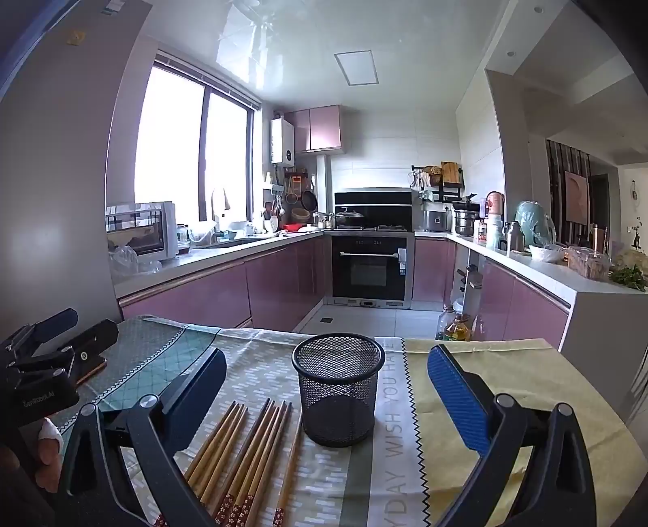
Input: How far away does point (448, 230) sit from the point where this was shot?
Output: About 230 cm
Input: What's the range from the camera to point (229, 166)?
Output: About 200 cm
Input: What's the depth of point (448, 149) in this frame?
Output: About 236 cm
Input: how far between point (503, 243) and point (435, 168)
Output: About 172 cm
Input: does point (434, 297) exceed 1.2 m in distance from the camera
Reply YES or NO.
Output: YES
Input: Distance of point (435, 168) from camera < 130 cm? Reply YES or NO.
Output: NO
